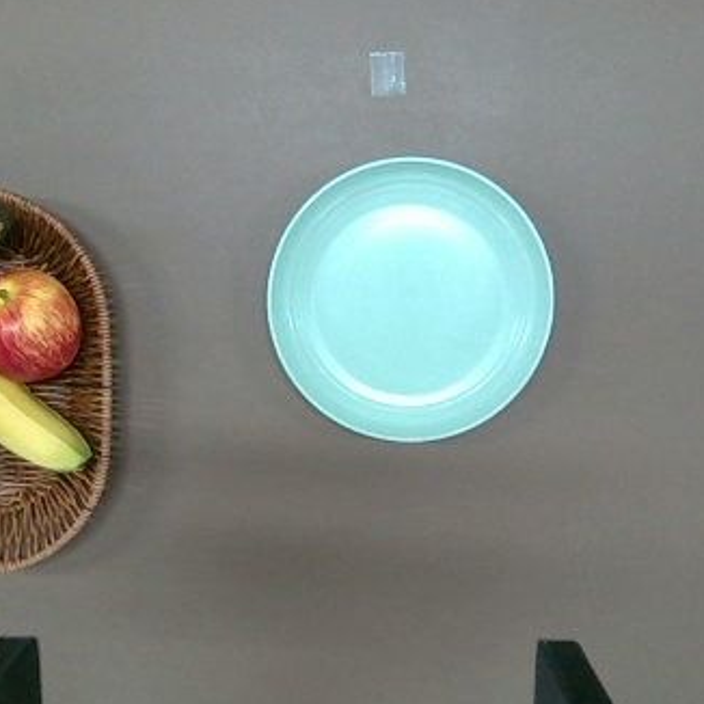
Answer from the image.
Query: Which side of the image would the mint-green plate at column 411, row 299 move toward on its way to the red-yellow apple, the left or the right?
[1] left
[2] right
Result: 1
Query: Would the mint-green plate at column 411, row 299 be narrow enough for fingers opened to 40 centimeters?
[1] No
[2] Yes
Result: 2
